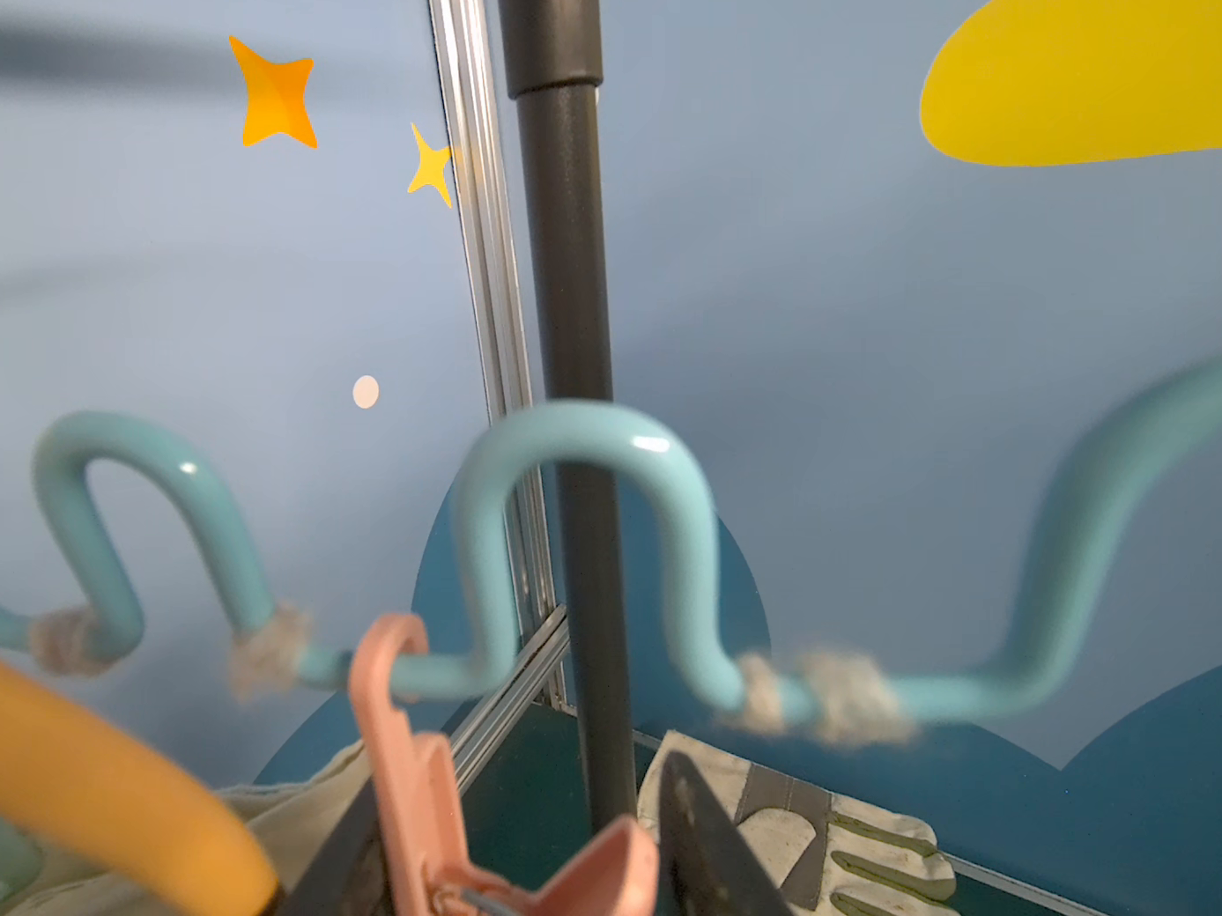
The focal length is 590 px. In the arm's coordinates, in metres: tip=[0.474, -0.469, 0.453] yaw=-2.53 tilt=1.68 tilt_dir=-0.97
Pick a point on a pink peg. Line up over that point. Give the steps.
Pink peg: at (418, 781)
Going straight down, the gripper lands at: (528, 768)
Error right in the picture ~ -0.015 m
Error up in the picture ~ -0.008 m
Picture right, in the arm's axes = (cos(yaw), sin(yaw)) = (cos(-2.53), sin(-2.53)) = (-0.819, -0.574)
Picture up, in the arm's axes = (-sin(yaw), cos(yaw)) = (0.574, -0.819)
Move = error right * picture right + error up * picture up = -0.015 * (-0.819, -0.574) + (-0.008) * (0.574, -0.819) = (0.008, 0.015) m
Goal = tip + move = (0.474, -0.469) + (0.008, 0.015) = (0.482, -0.454) m
Length of the move = sqrt(0.008**2 + 0.015**2) = 0.017 m
Lined up before moving (within 0.02 m)? 0.017 < 0.02, so yes
